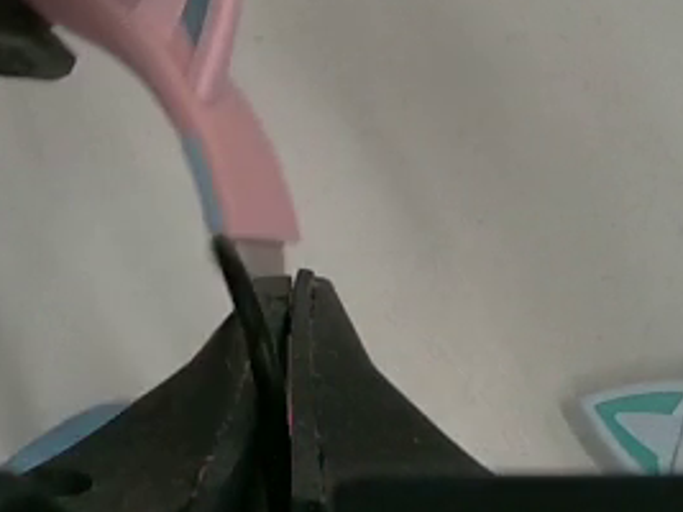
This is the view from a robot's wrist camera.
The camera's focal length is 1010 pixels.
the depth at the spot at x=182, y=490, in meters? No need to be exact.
Approx. 0.07m

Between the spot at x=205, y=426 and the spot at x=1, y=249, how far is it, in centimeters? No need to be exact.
Approx. 38cm

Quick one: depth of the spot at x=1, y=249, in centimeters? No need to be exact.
Approx. 44cm

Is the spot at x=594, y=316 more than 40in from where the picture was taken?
No

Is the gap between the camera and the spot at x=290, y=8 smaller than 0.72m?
Yes

